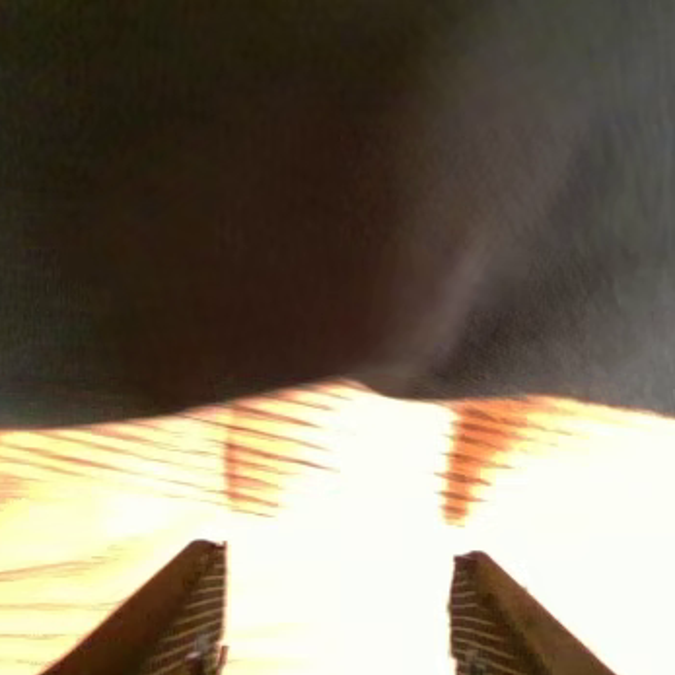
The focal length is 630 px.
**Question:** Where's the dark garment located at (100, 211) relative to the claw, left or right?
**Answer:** left

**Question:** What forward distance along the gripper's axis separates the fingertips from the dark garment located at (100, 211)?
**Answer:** approximately 0.5 in

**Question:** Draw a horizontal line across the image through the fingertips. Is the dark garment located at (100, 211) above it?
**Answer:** yes

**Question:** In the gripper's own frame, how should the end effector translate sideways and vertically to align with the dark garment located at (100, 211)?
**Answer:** left by 1.2 in; up by 2.0 in

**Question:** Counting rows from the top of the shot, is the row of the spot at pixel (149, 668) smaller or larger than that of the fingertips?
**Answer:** larger

